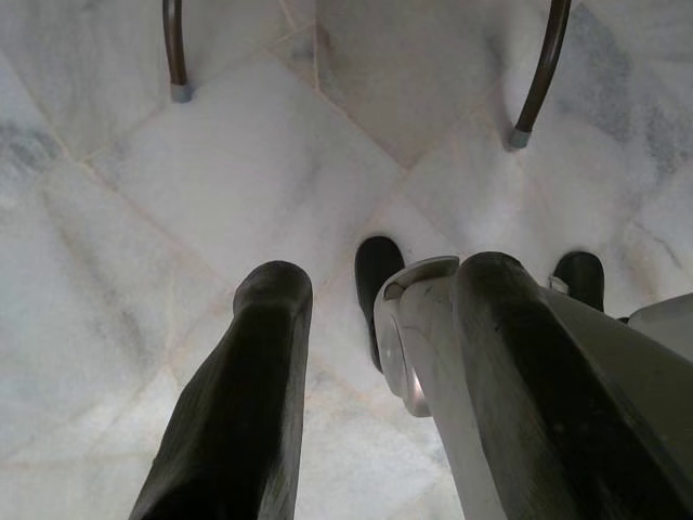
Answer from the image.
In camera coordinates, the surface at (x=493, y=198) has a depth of 0.589 m.
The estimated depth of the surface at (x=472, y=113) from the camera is 0.582 m.
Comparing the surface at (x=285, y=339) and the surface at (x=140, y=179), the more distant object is the surface at (x=140, y=179).
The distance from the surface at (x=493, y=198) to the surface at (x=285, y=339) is 0.563 m.
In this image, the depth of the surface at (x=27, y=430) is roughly 0.609 m.
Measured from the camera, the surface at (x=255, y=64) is 0.575 m away.
